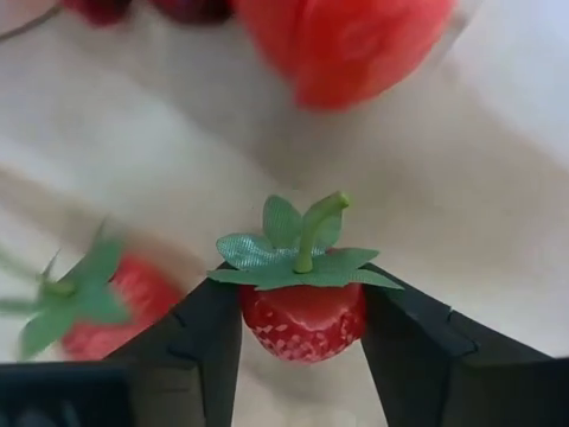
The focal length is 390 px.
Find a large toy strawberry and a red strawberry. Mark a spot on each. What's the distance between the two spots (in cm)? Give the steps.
Large toy strawberry: at (302, 278), depth ≈ 8.8 cm
Red strawberry: at (305, 319), depth ≈ 8.4 cm
Gap across the image ≈ 0.8 cm
Depth gap = 8.8 − 8.4 = 0.4 cm
Distance = √(gap across the image² + depth gap²) = √(0.8² + 0.4²) = 0.9 cm
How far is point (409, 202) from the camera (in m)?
0.107
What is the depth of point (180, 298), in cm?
11.5
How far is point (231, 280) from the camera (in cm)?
8.9
